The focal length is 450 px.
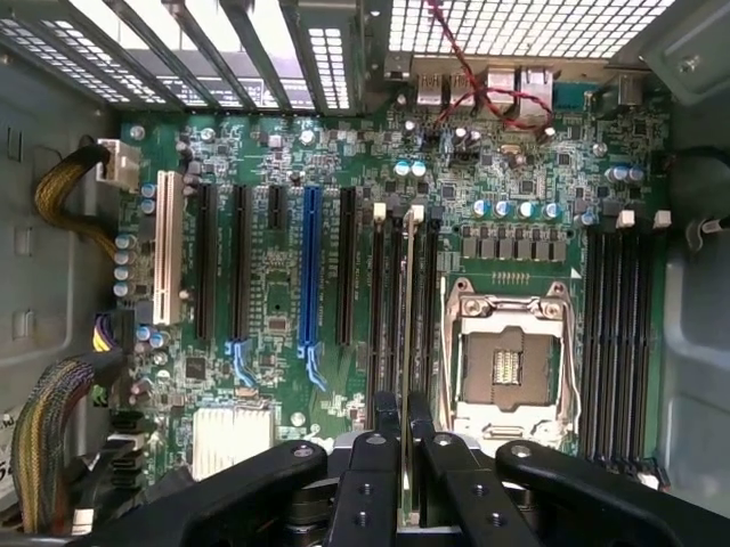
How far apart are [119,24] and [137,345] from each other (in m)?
0.161

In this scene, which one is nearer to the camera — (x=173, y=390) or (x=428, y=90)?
(x=428, y=90)

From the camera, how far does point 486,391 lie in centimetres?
25.8

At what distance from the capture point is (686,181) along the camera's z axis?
24.5 cm

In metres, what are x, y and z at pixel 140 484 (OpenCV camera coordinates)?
(-0.132, 0.122, 0.262)

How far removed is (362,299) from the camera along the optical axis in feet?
0.855

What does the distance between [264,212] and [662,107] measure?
24.0 cm

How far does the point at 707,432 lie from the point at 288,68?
0.896ft

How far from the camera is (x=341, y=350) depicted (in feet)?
0.859

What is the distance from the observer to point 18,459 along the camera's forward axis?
0.589ft

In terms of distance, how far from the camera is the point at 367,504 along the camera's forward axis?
80 millimetres

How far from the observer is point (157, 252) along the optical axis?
24.7 cm

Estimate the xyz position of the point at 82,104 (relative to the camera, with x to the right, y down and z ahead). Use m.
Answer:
(-0.151, -0.094, 0.238)

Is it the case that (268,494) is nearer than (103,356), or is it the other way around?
(268,494)

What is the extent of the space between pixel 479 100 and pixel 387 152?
57mm

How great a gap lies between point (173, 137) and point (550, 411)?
271 millimetres

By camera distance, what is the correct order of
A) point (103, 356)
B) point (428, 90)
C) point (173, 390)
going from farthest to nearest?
point (173, 390) > point (428, 90) > point (103, 356)

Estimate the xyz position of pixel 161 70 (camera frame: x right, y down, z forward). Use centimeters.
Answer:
(-9.5, -9.8, 20.9)

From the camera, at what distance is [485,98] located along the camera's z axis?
0.233 m

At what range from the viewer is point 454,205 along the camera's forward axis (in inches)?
10.24

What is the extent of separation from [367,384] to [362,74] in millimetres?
165

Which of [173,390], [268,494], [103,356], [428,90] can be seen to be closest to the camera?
[268,494]

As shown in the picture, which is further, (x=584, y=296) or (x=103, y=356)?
(x=584, y=296)
